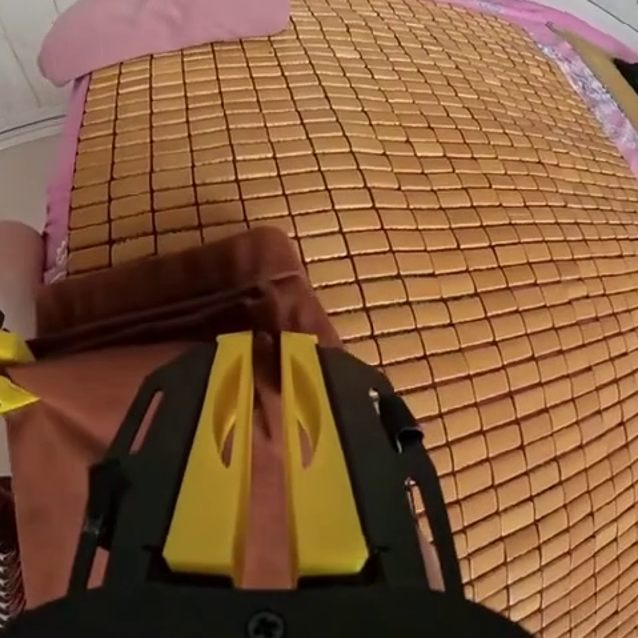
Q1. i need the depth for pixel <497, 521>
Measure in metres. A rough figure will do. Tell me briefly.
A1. In this image, the depth of pixel <497, 521> is roughly 0.26 m.

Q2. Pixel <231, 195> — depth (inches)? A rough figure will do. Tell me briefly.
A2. Along the camera's viewing axis, pixel <231, 195> is 12 in out.

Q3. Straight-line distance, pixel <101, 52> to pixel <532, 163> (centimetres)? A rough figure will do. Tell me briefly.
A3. The distance from pixel <101, 52> to pixel <532, 163> is 55 cm.

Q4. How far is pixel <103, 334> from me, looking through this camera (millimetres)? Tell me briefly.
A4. In this image, the depth of pixel <103, 334> is roughly 186 mm.

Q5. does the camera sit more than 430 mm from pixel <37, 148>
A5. Yes.

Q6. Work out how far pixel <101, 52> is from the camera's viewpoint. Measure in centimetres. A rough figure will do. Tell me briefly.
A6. Pixel <101, 52> lies at roughly 34 cm from the camera.

